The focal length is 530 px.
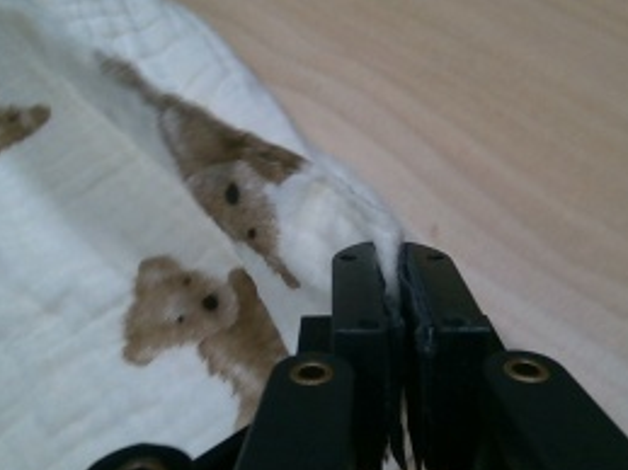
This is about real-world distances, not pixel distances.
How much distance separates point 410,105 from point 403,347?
12.6 centimetres

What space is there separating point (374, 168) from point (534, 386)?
0.401 feet

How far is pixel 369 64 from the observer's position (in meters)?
0.206

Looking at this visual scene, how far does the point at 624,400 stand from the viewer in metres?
0.131

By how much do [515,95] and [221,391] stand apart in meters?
0.143

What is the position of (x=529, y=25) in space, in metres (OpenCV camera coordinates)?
(0.086, -0.084, 0.207)

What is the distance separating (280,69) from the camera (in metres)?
0.210

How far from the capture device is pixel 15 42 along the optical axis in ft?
0.781

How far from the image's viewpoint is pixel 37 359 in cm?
15.8

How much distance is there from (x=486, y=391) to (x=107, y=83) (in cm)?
19.5

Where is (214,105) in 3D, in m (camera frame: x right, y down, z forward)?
(-0.036, -0.048, 0.197)

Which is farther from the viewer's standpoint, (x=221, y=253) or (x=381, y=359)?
(x=221, y=253)

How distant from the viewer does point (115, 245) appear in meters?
0.175

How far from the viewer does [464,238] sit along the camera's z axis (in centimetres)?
16.1

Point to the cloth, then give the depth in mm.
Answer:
(340, 219), 163 mm

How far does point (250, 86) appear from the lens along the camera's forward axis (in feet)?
0.663

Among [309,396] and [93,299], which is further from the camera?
[93,299]
